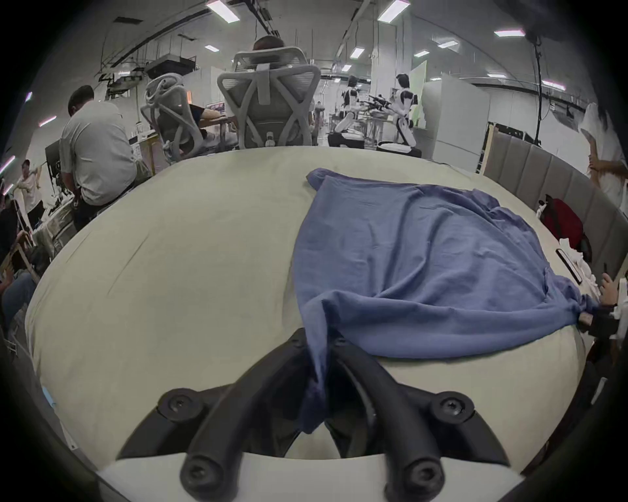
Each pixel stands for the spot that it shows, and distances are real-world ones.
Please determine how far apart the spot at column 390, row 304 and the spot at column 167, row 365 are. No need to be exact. 19 centimeters.
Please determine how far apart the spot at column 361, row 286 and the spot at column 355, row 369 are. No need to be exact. 11 centimeters.
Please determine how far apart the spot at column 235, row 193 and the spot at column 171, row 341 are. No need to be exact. 32 centimeters.
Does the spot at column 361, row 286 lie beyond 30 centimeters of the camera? No.
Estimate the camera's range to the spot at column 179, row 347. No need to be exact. 12 centimeters.
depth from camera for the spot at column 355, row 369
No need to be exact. 7 centimeters.
